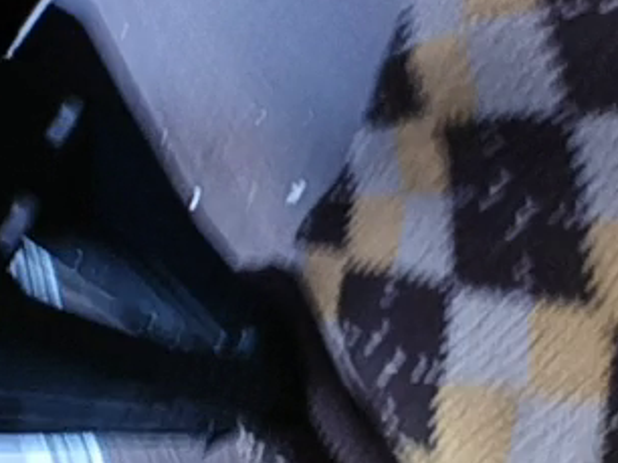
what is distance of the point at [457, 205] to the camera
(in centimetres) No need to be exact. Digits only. 9
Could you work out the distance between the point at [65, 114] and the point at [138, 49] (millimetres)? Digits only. 137
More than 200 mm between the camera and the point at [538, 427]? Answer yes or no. No.
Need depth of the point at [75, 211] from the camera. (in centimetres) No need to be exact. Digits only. 11
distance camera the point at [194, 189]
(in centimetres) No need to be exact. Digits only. 18
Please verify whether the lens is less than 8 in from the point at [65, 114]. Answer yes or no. Yes.
